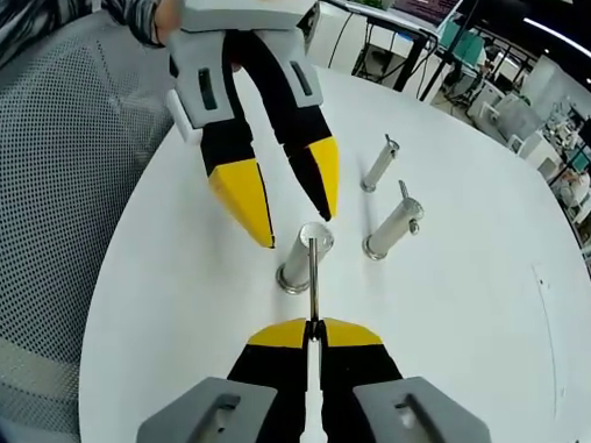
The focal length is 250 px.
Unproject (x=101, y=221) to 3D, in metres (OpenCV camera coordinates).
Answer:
(-0.183, 0.002, 0.180)

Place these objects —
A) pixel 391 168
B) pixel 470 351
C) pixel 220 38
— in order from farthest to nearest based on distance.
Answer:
pixel 391 168 → pixel 470 351 → pixel 220 38

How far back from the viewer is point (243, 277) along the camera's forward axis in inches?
6.90

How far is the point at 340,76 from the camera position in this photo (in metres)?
0.452

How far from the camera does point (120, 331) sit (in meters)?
0.127

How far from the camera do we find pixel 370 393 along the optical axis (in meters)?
0.053

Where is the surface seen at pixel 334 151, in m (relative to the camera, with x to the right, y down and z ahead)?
(0.023, -0.042, 0.142)

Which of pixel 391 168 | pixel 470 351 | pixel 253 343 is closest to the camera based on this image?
pixel 253 343

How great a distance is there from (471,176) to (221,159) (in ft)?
1.426

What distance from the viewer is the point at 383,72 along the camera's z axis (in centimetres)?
197.2

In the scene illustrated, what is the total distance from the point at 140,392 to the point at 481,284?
13.39 inches

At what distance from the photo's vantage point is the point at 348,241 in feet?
0.706

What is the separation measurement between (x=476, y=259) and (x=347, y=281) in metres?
0.188

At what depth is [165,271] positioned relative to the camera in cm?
16.2

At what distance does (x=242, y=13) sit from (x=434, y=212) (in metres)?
0.284

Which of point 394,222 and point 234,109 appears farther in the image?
point 394,222

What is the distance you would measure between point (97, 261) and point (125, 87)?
181 mm

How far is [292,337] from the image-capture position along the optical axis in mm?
91

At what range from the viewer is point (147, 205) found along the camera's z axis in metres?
0.188

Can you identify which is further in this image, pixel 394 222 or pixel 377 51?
pixel 377 51

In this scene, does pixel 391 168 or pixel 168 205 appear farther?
pixel 391 168

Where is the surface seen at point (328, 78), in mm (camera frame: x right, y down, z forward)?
(65, -282, 426)

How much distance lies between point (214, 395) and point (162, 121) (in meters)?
0.304
